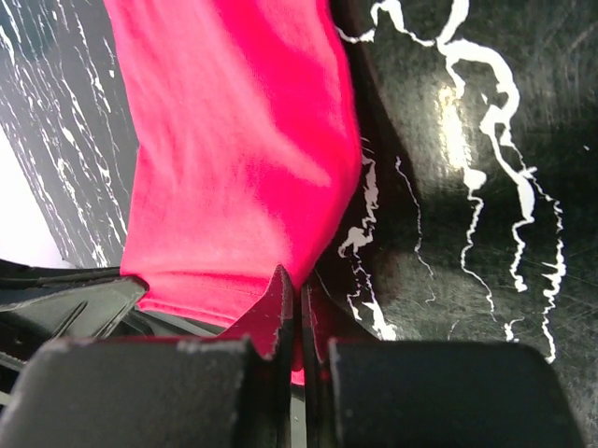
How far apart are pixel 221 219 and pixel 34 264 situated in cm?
65.6

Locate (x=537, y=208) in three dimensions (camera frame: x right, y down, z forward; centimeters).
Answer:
(6.9, -0.6, 10.7)

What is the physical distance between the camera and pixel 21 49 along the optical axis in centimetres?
37.5

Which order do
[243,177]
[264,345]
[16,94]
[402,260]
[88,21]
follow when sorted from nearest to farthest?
[264,345] → [402,260] → [243,177] → [88,21] → [16,94]

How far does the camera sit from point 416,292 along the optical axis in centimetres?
14.9

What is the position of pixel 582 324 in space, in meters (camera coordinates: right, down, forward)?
(0.085, 0.029, 0.110)

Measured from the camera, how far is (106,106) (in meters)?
0.285

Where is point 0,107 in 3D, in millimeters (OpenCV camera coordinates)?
(-447, -178, 536)

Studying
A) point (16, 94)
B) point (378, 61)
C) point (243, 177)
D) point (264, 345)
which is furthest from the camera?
point (16, 94)

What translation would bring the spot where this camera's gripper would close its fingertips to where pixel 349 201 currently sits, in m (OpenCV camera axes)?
(0.022, -0.031, 0.006)

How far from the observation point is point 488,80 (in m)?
0.103

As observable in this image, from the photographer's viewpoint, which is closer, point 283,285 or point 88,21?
point 283,285

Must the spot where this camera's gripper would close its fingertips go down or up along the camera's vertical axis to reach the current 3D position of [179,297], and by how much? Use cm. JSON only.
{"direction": "down", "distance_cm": 2.1}

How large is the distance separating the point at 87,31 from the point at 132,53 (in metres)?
0.086

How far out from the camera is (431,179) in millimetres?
126

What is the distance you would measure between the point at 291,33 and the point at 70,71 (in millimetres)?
265

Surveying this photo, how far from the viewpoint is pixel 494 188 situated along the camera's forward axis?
11.3 centimetres

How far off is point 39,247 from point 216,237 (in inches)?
25.49

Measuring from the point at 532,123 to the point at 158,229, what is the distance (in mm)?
193

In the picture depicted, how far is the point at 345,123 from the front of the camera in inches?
5.25

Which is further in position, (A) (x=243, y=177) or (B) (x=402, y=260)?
(A) (x=243, y=177)

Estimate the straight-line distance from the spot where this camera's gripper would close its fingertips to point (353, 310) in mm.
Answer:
44

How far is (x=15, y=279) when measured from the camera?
0.226 m

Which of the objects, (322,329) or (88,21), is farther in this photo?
(88,21)

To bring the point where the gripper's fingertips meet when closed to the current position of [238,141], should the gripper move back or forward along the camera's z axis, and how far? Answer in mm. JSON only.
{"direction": "forward", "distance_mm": 21}

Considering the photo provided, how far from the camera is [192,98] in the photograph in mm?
186

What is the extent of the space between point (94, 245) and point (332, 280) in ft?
1.294
